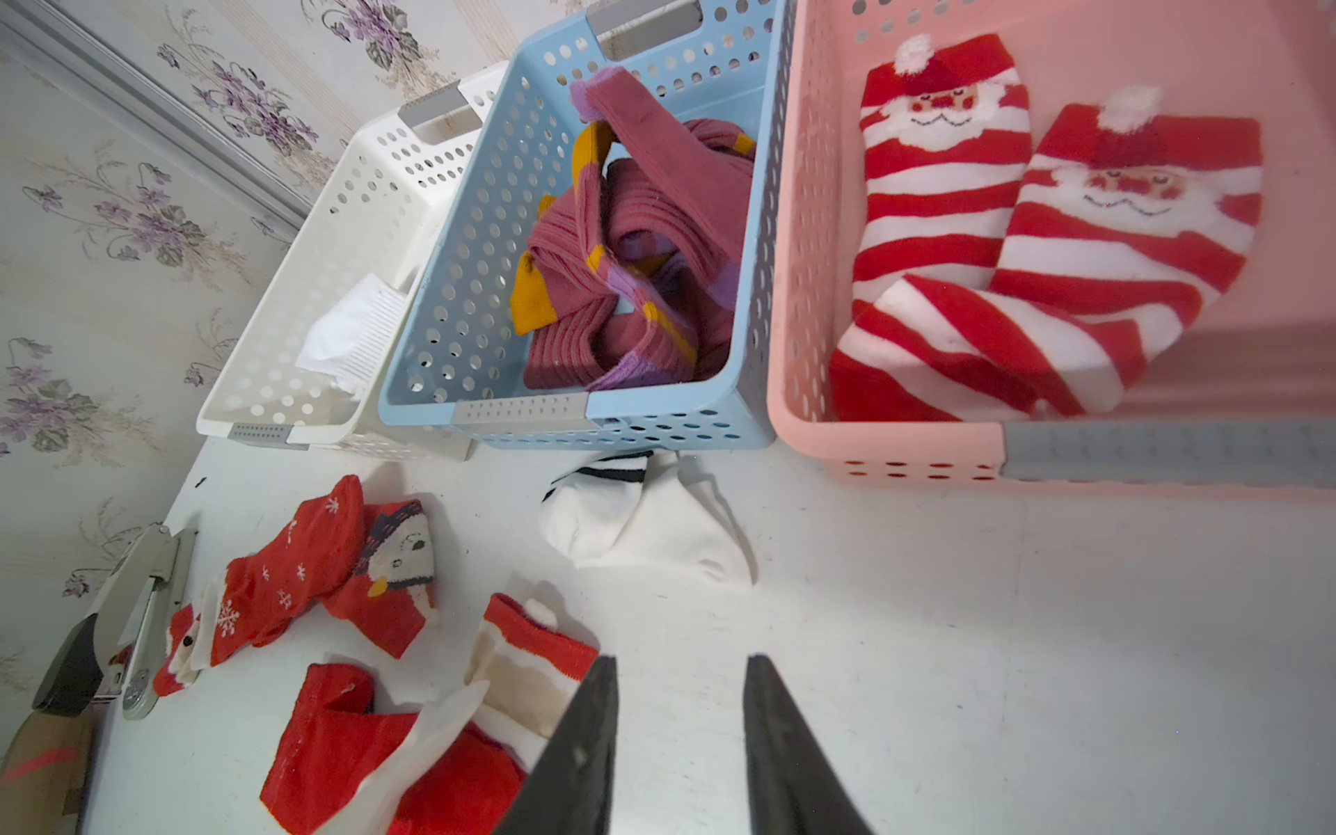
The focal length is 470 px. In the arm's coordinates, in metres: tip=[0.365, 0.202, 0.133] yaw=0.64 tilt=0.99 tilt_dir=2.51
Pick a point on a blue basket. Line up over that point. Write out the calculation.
Blue basket: pixel (717, 74)
Going straight down, the gripper lands at: (800, 675)
Gap right in the image ≈ -0.013 m
Gap up in the image ≈ 0.370 m
Image right, in the arm's axes = (cos(yaw), sin(yaw)) = (cos(0.64), sin(0.64)) = (0.802, 0.597)
Image up, in the arm's axes = (-sin(yaw), cos(yaw)) = (-0.597, 0.802)
Move = gap right × image right + gap up × image up = -0.013 × (0.802, 0.597) + 0.370 × (-0.597, 0.802) = (-0.231, 0.289) m
New position = tip + move = (0.365, 0.202) + (-0.231, 0.289) = (0.134, 0.491) m
Distance to move = √((-0.231)² + 0.289²) = 0.370 m
Lined up before moving (within 0.02 m)? 0.370 ≥ 0.02, so no
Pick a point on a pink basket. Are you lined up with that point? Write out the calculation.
Pink basket: pixel (1213, 53)
Going straight down, the gripper lands at: (800, 675)
Gap right in the image ≈ 0.223 m
Gap up in the image ≈ 0.246 m
Image right, in the arm's axes = (cos(yaw), sin(yaw)) = (cos(0.64), sin(0.64)) = (0.802, 0.597)
Image up, in the arm's axes = (-sin(yaw), cos(yaw)) = (-0.597, 0.802)
Move = gap right × image right + gap up × image up = 0.223 × (0.802, 0.597) + 0.246 × (-0.597, 0.802) = (0.032, 0.330) m
New position = tip + move = (0.365, 0.202) + (0.032, 0.330) = (0.397, 0.532) m
Distance to move = √(0.032² + 0.330²) = 0.332 m
Lined up (within 0.02 m)? 0.332 ≥ 0.02, so no
